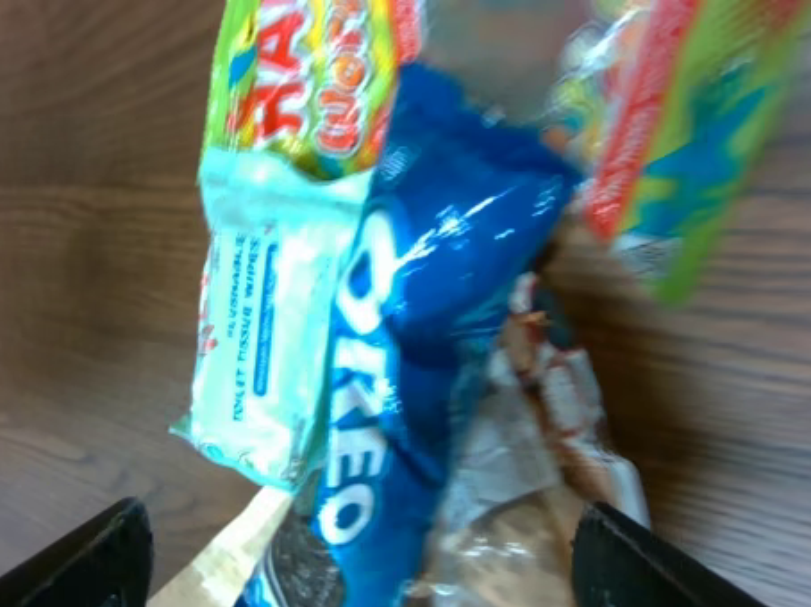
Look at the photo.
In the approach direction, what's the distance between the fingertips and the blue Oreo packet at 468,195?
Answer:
5.4 centimetres in the pointing direction.
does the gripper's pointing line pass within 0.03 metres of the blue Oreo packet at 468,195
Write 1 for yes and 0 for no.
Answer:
0
